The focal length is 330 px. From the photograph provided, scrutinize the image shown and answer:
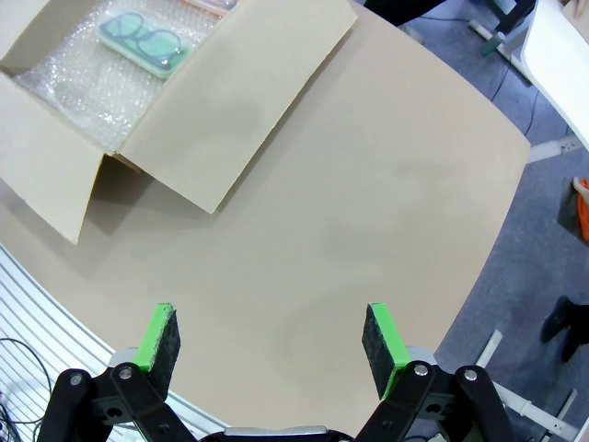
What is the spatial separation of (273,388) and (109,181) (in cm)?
33.5

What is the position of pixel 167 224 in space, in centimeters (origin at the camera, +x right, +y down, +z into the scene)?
(-15.3, -0.4, 38.1)

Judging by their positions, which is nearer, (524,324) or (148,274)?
(148,274)

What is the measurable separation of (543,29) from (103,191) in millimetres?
882

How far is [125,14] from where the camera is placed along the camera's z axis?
0.371 m

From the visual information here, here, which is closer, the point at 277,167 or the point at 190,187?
the point at 190,187

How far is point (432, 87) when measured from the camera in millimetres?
428

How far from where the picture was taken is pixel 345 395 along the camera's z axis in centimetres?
39.7

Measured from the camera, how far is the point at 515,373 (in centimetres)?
137.3

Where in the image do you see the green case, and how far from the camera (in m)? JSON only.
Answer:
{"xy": [143, 39], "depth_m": 0.351}

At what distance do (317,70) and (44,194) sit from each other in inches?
14.73

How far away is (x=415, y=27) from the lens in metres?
1.356

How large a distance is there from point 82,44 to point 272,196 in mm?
370

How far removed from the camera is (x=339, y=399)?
396 mm

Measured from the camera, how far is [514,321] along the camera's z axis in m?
1.376

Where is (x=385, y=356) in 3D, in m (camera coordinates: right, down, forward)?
(0.032, 0.046, 0.110)

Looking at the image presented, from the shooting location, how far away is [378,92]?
0.417 m

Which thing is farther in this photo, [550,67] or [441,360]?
[441,360]
